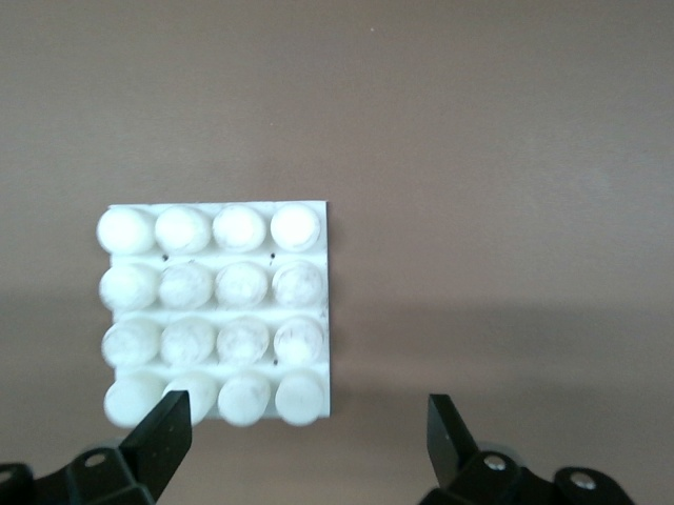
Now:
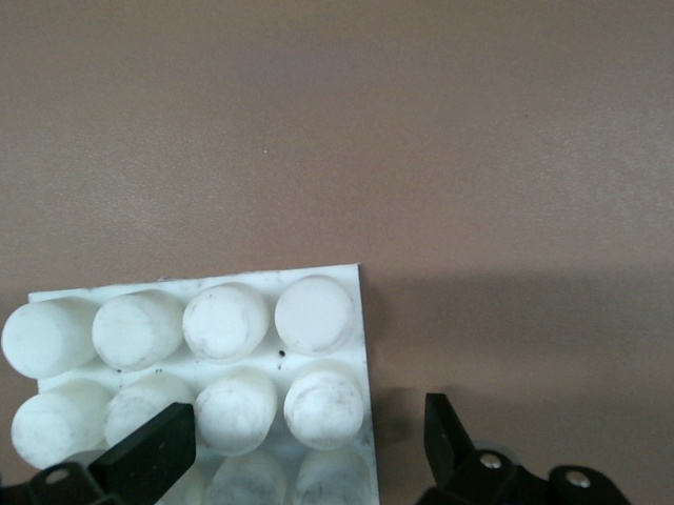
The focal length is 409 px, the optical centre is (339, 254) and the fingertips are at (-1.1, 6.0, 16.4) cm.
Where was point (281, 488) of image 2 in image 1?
[266, 337]
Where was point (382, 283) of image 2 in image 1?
[342, 216]
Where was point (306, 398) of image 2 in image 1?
[286, 275]
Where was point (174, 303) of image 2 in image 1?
[206, 217]
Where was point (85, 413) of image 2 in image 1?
[147, 279]
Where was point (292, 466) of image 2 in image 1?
[274, 328]
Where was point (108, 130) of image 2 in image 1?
[168, 102]
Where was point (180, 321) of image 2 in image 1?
[211, 225]
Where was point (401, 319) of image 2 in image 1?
[352, 240]
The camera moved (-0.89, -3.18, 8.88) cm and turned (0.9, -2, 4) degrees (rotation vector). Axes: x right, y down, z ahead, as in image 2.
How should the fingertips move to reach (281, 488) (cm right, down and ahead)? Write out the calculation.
In image 1: (266, 337)
Lens distortion: small
Without the rotation = (266, 337) rotated by (-0.9, 2, -4) degrees = (287, 348)
Parallax in y = 348 - 488 = -140 px
Pixels from centre = 348 - 254 = 94 px
Depth = (focal length * move down - pixels from centre * move ahead) / parallax = (409 * (-3.18) - 94 * 8.88) / (-140) = (-1300.62 - 834.72) / (-140) = -2135.34 / (-140) = 15.3 cm
Right of the camera = (x - centre x) * depth / focal length = (281 - 339) * 15.3 / 409 = -2.2 cm
Down from the camera = (y - centre y) * depth / focal length = (488 - 254) * 15.3 / 409 = 8.8 cm
From the fingertips = (right, down, depth) - fingertips = (-2.2, 8.8, 15.3) - (-1.1, 6.0, 16.4) = (-1.1, 2.8, -1.1) cm
Would the fingertips close on that exact spot? no
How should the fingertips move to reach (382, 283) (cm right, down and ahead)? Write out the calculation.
In image 1: (342, 216)
Lens distortion: small
Without the rotation = (342, 216) rotated by (-0.9, 2, -4) degrees = (354, 222)
Parallax in y = 222 - 283 = -61 px
Pixels from centre = 222 - 254 = -32 px
Depth = (focal length * move down - pixels from centre * move ahead) / parallax = (409 * (-3.18) - (-32) * 8.88) / (-61) = (-1300.62 - (-284.16)) / (-61) = -1016.46 / (-61) = 16.7 cm
Right of the camera = (x - centre x) * depth / focal length = (382 - 339) * 16.7 / 409 = 1.8 cm
Down from the camera = (y - centre y) * depth / focal length = (283 - 254) * 16.7 / 409 = 1.2 cm
From the fingertips = (right, down, depth) - fingertips = (1.8, 1.2, 16.7) - (-1.1, 6.0, 16.4) = (2.9, -4.8, 0.3) cm
Would the fingertips close on that exact spot? no
